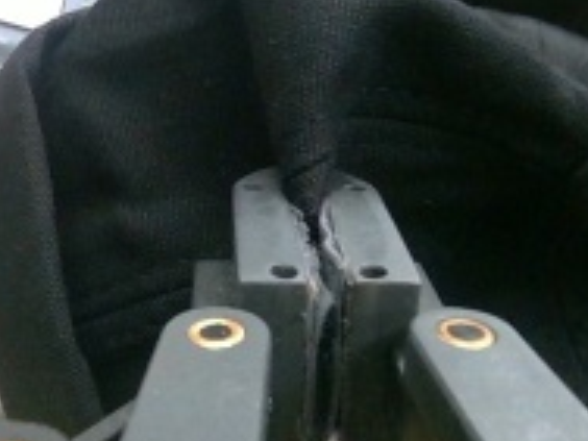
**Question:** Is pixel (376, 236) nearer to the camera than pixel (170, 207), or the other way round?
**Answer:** Pixel (376, 236).

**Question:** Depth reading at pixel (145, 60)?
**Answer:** 5.8 in.

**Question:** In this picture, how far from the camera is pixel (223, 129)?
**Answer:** 6.0 in.

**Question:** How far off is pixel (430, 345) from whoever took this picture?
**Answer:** 3.0 in.

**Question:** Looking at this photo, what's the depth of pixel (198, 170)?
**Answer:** 6.0 in.

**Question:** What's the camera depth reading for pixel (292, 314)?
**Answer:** 3.4 in.

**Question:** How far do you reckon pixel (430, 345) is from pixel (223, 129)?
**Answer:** 3.5 in.

